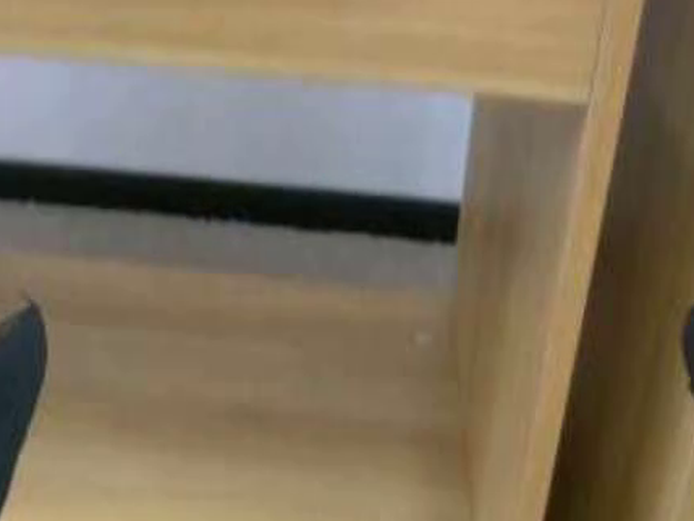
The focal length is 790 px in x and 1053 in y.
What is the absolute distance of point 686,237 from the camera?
0.432 metres

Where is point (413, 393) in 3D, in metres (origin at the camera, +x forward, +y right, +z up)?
(0.755, 0.062, -0.096)

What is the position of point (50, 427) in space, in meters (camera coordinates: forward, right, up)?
(0.665, -0.258, -0.109)

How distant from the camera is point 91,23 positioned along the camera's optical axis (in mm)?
342

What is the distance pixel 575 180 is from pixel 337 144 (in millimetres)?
720

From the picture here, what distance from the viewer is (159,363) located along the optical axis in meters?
0.741

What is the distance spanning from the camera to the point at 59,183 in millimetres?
1105

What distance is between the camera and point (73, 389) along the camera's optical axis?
0.702 meters

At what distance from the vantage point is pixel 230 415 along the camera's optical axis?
2.303 ft

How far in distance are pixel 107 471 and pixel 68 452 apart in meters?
0.039

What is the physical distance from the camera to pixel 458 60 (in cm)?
34.8

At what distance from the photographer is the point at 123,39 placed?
345mm

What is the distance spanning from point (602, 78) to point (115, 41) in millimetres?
212

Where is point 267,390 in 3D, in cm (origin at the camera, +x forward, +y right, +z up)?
(73.3, -7.6, -9.2)

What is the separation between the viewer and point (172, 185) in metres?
1.107
